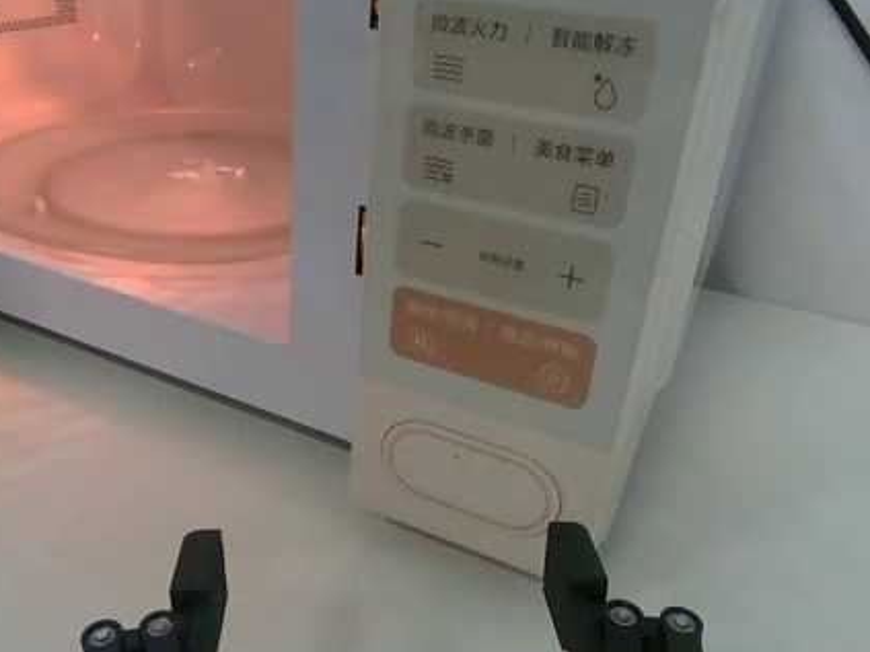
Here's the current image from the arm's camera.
### Along its longest axis, how long is the button near [472, 478]?
(a) 6 centimeters
(b) 4 centimeters
a

